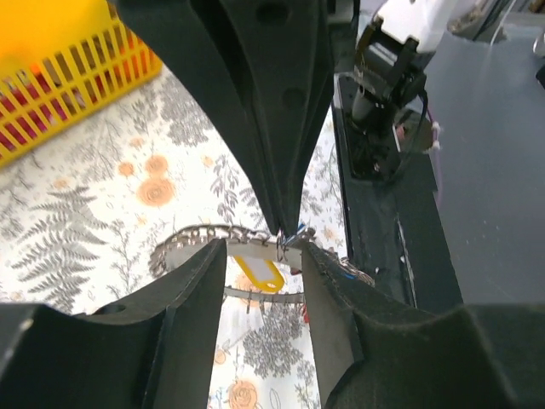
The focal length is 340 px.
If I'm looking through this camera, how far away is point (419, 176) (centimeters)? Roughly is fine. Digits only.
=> 45
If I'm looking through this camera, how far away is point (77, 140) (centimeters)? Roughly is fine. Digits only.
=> 45
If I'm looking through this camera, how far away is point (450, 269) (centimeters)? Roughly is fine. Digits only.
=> 39
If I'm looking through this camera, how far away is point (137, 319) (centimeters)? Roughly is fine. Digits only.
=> 6
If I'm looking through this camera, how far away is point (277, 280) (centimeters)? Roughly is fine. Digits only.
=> 22
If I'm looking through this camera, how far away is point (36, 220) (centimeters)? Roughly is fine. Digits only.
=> 39
